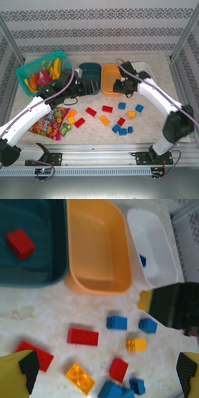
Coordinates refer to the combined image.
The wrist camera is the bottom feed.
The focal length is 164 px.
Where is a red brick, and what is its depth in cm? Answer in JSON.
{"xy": [19, 243], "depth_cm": 29.8}
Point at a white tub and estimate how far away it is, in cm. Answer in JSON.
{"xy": [165, 244], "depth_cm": 53.0}
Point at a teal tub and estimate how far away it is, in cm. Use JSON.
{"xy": [63, 240], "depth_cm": 32.7}
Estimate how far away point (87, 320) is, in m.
0.38
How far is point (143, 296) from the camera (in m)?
0.25
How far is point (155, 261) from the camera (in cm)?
56.3
